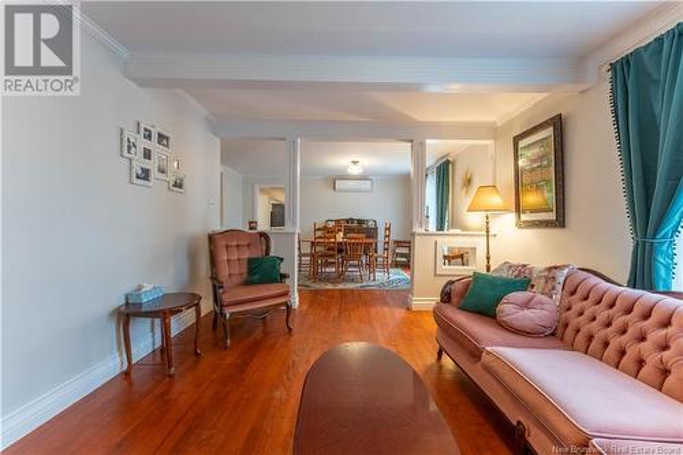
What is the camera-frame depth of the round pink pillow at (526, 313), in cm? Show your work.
Opposite edges: (495, 313), (557, 313)
Real size parallel to the image plane ≈ 38.7 cm
Apparent size = 557 - 495 = 62 px
Focal length ≈ 340 px
Depth = focal length · real size / apparent size = 340 · 38.7 / 62 = 212.2 cm
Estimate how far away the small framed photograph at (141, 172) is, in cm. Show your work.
Opposite edges: (141, 160), (141, 185)
Real size parallel to the image plane ≈ 19.9 cm
Apparent size = 185 - 160 = 25 px
Depth = focal length · real size / apparent size = 340 · 19.9 / 25 = 270.6 cm
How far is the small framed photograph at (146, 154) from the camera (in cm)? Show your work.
Opposite edges: (146, 143), (146, 163)
Real size parallel to the image plane ≈ 16.0 cm
Apparent size = 163 - 143 = 20 px
Depth = focal length · real size / apparent size = 340 · 16.0 / 20 = 272.0 cm
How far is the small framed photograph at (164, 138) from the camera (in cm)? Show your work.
Opposite edges: (162, 131), (162, 147)
Real size parallel to the image plane ≈ 14.5 cm
Apparent size = 147 - 131 = 16 px
Depth = focal length · real size / apparent size = 340 · 14.5 / 16 = 308.1 cm
